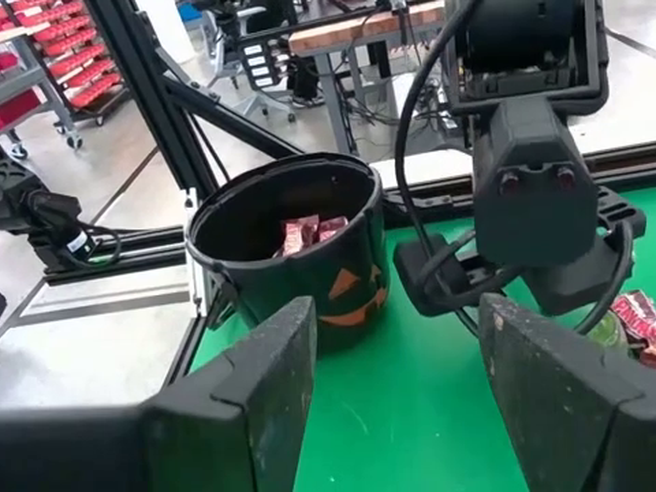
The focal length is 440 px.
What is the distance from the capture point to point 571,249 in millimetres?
217

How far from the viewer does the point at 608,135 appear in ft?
1.885

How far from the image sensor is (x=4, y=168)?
21.87 inches

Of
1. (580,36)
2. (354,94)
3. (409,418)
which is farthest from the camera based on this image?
(354,94)

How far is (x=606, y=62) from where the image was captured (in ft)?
0.740

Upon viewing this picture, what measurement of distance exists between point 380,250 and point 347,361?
0.352 ft

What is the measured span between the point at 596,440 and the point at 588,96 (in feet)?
0.714

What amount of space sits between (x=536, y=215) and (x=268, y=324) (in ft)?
0.554

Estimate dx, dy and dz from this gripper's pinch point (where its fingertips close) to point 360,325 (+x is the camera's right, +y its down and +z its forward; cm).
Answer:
(1.2, 5.3, 28.9)

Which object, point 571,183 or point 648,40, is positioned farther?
point 648,40

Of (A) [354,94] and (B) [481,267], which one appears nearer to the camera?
(B) [481,267]

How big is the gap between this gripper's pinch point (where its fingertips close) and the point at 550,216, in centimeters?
14.0

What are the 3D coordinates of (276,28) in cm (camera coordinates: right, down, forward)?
(-19.8, -85.1, 175.2)

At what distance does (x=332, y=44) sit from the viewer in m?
1.656

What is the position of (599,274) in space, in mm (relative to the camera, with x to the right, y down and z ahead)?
(164, 17, 261)

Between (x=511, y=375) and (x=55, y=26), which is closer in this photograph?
(x=511, y=375)

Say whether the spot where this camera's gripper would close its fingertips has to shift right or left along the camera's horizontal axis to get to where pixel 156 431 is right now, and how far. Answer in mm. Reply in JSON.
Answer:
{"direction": "left", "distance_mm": 31}

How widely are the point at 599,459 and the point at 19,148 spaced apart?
475.7 centimetres

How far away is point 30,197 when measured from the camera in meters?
0.566

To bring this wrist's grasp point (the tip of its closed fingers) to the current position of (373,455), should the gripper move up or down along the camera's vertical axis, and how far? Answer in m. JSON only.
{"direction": "down", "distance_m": 0.138}

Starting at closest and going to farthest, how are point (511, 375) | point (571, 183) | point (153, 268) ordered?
point (511, 375), point (571, 183), point (153, 268)

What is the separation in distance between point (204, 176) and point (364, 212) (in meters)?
0.262

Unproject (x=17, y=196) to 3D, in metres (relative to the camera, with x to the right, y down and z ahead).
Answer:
(-0.374, -0.060, 0.557)

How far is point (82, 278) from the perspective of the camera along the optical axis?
0.643 metres

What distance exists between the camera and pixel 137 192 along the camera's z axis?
285.7 cm

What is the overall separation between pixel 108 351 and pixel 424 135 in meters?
2.115

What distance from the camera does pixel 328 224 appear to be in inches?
18.26
